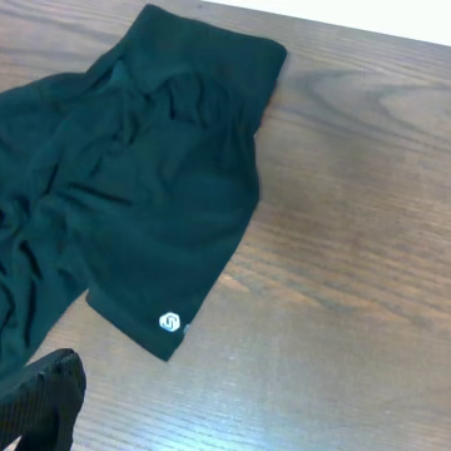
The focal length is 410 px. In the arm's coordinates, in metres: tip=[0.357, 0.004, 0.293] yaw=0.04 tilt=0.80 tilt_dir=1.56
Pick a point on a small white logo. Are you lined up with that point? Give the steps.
Small white logo: at (168, 320)
Where the gripper would land, going straight down: (258, 370)
Error right in the image ≈ -0.086 m
Error up in the image ≈ 0.044 m
Image right, in the arm's axes = (cos(yaw), sin(yaw)) = (cos(0.04), sin(0.04)) = (0.999, 0.040)
Image up, in the arm's axes = (-sin(yaw), cos(yaw)) = (-0.040, 0.999)
Move = error right * image right + error up * image up = -0.086 * (0.999, 0.040) + 0.044 * (-0.040, 0.999) = (-0.088, 0.041) m
Target = tip + move = (0.357, 0.004) + (-0.088, 0.041) = (0.269, 0.045) m
Distance to move = sqrt((-0.088)^2 + 0.041^2) = 0.097 m
Lined up (within 0.02 m)? 0.097 >= 0.02, so no
